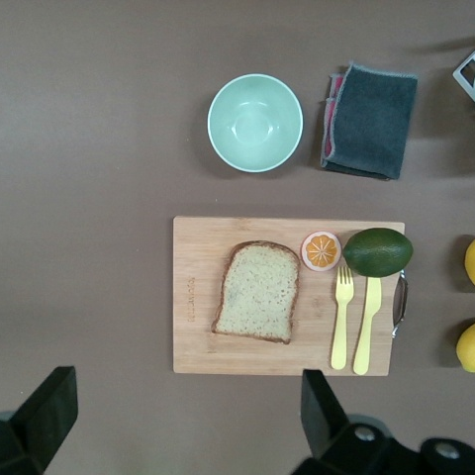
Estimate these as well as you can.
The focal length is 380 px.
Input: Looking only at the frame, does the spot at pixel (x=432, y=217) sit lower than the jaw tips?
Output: no
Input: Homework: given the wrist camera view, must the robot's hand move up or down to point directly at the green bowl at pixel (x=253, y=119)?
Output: up
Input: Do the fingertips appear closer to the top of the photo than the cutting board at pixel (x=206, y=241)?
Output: no
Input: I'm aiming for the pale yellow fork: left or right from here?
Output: right
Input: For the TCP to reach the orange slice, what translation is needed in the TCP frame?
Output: 16.2 centimetres right / 0.4 centimetres up / 38.1 centimetres forward
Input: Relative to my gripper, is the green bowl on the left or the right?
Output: right
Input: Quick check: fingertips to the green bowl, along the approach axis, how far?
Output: 37.5 centimetres
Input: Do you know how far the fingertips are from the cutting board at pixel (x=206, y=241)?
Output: 38.6 centimetres
